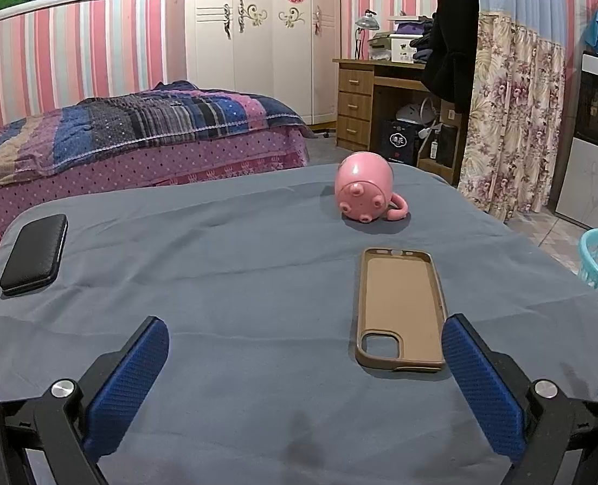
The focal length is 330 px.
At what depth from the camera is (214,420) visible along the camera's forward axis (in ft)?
0.622

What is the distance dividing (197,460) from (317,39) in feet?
10.839

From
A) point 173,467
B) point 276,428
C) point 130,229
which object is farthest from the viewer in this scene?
point 130,229

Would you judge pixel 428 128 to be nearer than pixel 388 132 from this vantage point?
Yes

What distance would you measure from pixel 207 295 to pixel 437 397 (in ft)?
0.690

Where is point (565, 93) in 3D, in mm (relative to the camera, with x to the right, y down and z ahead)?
(1663, -902, 1436)

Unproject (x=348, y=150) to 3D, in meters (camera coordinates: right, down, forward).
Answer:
(0.401, -0.749, 2.634)

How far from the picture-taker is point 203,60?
7.467ft

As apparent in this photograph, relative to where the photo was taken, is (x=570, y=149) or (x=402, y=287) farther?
(x=570, y=149)

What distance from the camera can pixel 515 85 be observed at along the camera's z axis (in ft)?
3.297

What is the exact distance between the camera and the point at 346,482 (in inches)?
6.06

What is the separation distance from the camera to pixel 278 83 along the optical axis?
2731 millimetres

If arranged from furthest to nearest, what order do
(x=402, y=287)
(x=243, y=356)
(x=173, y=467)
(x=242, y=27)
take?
(x=242, y=27) > (x=402, y=287) > (x=243, y=356) > (x=173, y=467)

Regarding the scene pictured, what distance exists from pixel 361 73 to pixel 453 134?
2.823 ft

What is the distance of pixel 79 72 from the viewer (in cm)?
217.1

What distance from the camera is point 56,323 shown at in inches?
9.69

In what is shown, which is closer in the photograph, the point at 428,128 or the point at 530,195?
the point at 530,195

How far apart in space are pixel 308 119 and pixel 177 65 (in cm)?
133.9

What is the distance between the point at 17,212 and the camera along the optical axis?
843 mm

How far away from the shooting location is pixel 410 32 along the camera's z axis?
205.8 cm

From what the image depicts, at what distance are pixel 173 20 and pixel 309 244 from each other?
2.968 meters

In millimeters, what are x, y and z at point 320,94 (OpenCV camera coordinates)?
(208, -1430, 3017)

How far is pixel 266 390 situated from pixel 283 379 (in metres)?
0.015
